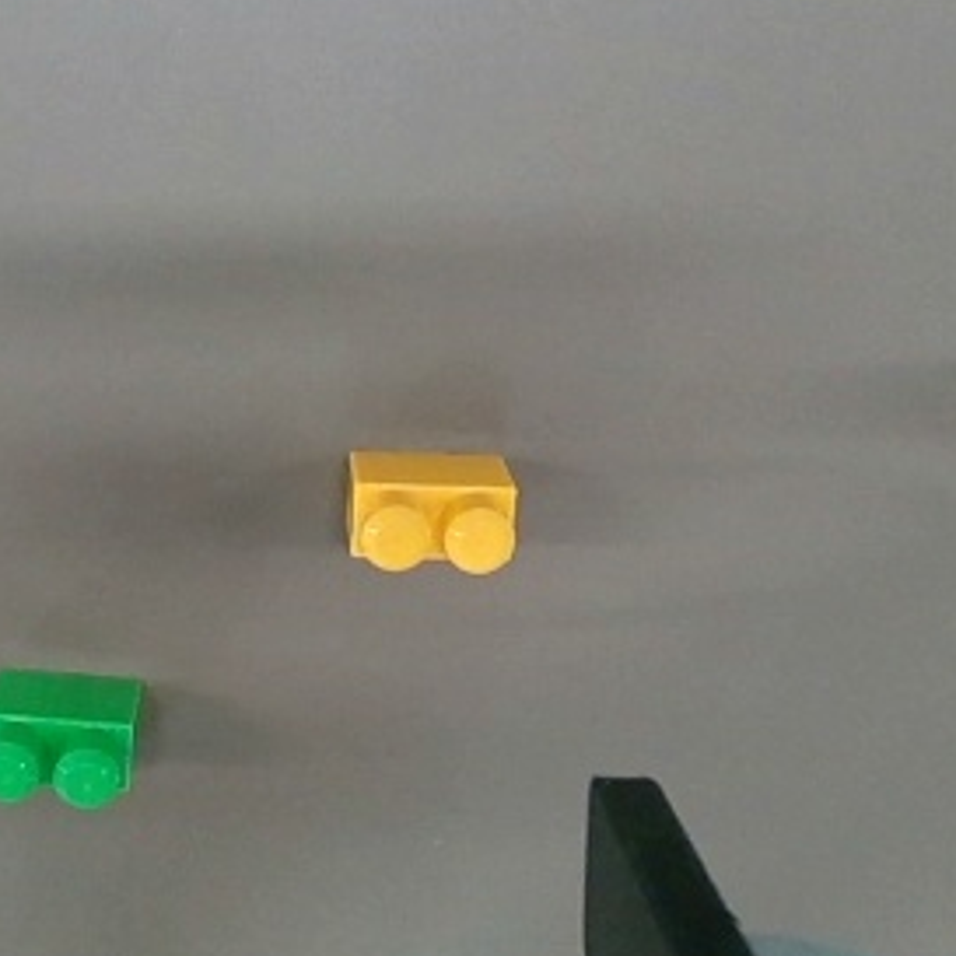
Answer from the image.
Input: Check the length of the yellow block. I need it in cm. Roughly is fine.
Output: 6
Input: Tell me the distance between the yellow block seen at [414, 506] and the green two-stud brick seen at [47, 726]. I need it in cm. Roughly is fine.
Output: 17
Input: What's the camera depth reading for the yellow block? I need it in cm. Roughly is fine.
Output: 52
